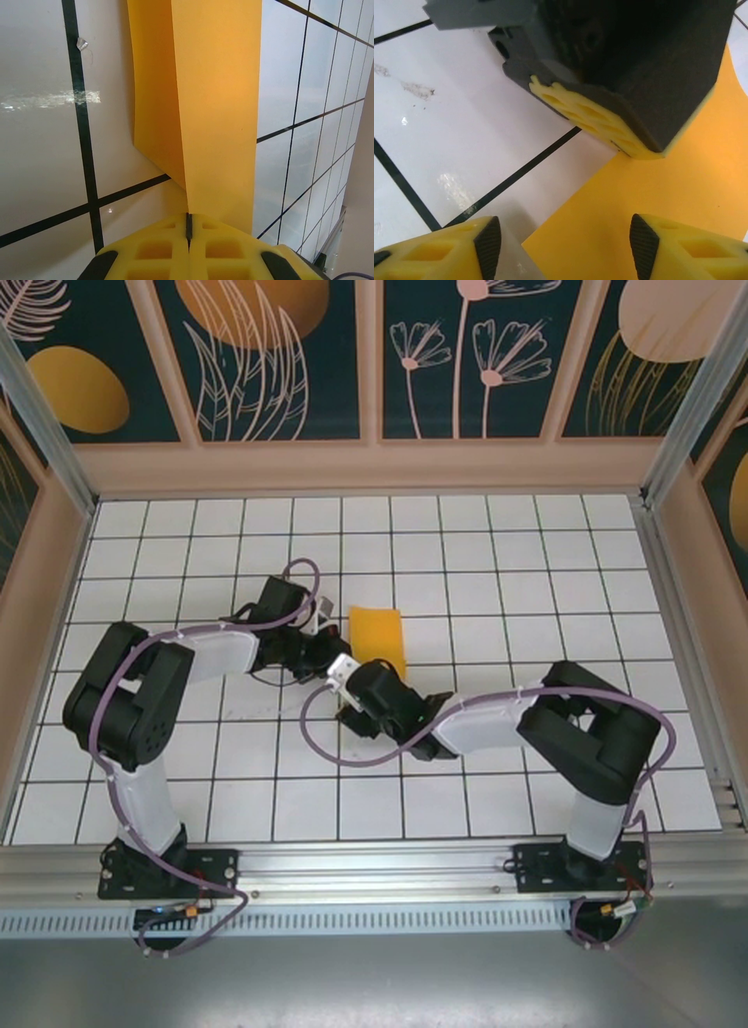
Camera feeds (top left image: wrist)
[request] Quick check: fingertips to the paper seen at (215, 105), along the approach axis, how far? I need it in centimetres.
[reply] 3.5
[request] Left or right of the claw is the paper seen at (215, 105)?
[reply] right
